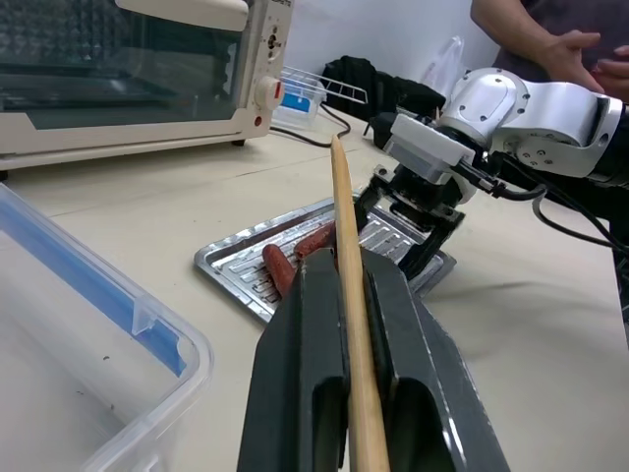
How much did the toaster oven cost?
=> Can't tell from the photo.
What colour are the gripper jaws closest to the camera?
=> Black.
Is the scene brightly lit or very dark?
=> Brightly lit.
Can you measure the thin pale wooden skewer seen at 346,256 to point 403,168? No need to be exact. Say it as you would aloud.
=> Twenty-three centimetres
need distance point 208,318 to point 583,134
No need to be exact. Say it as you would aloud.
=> Twenty-nine centimetres
